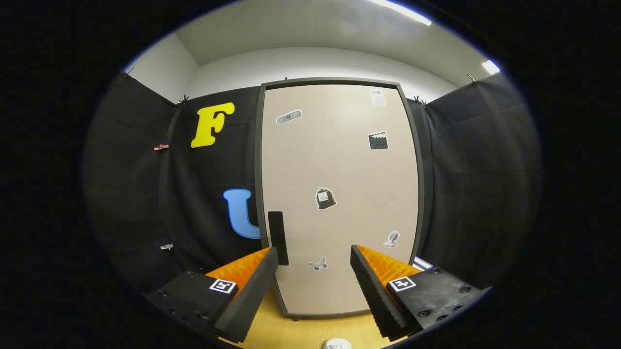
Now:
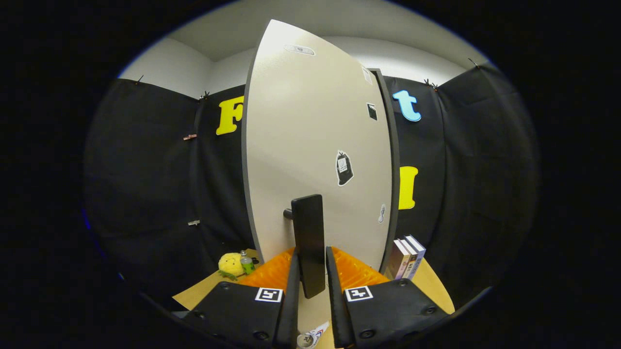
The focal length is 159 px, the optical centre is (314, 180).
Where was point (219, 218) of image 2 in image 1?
[194, 242]
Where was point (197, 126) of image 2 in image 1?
[170, 135]
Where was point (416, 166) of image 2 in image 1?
hidden
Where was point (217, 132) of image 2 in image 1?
[192, 144]
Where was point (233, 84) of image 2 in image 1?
[215, 90]
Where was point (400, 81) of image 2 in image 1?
hidden
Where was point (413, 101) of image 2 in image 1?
hidden
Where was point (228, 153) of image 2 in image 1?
[203, 169]
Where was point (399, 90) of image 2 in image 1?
hidden
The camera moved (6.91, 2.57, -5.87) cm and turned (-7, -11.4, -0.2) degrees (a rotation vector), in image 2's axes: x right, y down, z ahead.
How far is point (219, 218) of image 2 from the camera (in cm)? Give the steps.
In image 1: (194, 242)
Lens distortion: too large to triangulate
Depth by eye ≈ 80.2 cm
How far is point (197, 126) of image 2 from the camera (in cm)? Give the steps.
In image 1: (170, 135)
Lens distortion: too large to triangulate
Depth by eye ≈ 75.4 cm
